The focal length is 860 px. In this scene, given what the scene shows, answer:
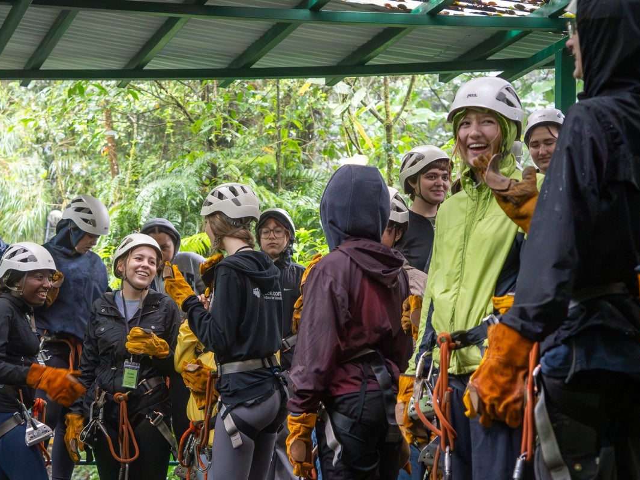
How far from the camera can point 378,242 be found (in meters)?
4.89

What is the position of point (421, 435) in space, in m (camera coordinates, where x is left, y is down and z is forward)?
(-0.47, 0.90, 3.96)

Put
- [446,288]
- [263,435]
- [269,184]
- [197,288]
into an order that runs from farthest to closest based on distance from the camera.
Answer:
[269,184]
[197,288]
[263,435]
[446,288]

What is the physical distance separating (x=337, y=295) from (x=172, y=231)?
4.13 m

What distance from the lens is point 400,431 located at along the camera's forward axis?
4.44 m

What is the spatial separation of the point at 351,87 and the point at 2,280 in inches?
350

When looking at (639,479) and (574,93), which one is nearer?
(639,479)

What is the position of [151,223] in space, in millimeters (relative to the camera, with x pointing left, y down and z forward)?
(1596, -156, 8177)

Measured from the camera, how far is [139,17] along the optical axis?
24.4ft

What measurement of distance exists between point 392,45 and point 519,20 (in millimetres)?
1668

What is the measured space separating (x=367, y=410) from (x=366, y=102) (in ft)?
34.1

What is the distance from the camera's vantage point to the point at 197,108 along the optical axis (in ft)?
51.9

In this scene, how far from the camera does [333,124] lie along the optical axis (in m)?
16.0

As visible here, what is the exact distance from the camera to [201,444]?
245 inches

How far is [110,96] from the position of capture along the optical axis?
16063 mm

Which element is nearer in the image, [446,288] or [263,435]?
[446,288]

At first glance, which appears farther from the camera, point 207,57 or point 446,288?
point 207,57

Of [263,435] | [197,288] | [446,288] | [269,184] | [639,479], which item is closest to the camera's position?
[639,479]

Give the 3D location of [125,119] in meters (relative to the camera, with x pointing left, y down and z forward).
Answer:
(3.92, -2.42, 17.36)

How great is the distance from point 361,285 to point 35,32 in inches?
187

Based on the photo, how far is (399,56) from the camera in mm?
8432

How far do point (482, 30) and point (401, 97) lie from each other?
8339 mm

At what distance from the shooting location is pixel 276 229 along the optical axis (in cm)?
781
